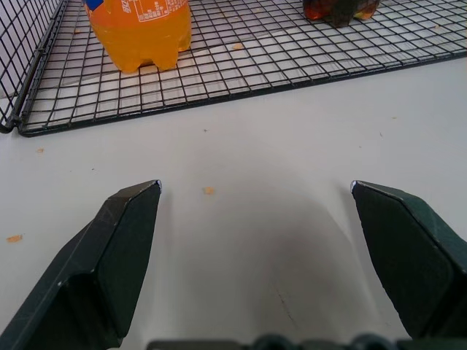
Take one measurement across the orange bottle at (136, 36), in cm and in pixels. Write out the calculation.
Real span ≈ 5.8 cm
Opposite edges: (97, 36), (190, 36)
Span in the image = 190 - 97 = 93 px
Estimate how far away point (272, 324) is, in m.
0.087
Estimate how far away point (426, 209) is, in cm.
7.3
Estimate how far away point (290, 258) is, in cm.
10.1
